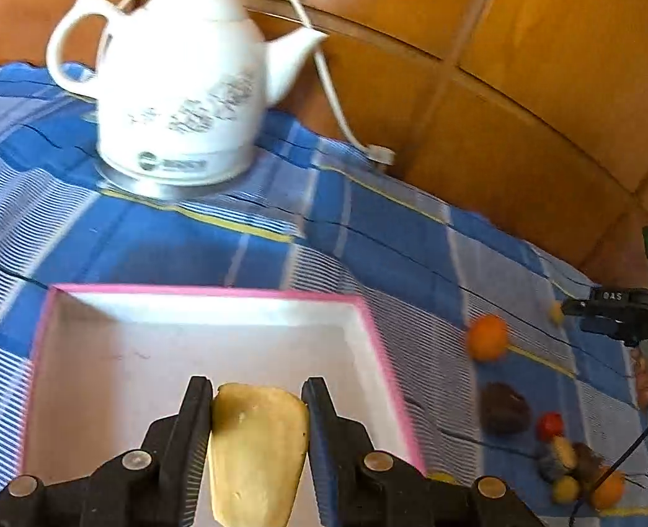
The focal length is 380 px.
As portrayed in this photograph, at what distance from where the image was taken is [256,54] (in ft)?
0.878

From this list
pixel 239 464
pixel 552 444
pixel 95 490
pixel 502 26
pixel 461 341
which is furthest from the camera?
pixel 502 26

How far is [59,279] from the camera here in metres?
0.202

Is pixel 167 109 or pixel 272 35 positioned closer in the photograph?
pixel 167 109

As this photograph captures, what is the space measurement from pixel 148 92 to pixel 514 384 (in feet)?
1.246

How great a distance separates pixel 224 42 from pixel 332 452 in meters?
0.273

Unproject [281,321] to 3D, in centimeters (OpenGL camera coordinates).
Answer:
(-2.6, -3.6, -23.5)

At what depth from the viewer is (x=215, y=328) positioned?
218 millimetres

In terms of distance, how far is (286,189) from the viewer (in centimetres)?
36.3

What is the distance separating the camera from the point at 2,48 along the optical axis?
366mm

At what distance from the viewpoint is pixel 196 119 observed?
25.6cm

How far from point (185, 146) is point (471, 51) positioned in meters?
0.349

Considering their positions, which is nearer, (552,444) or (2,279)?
(2,279)

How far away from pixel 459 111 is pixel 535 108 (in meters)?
0.109

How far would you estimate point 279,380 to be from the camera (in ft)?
0.689

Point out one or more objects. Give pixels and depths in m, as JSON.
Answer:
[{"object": "pink-rimmed tray", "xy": [195, 292], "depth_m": 0.204}]

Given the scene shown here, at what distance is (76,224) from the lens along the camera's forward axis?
0.779 feet

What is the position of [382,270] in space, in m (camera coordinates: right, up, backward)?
(0.050, -0.005, -0.318)
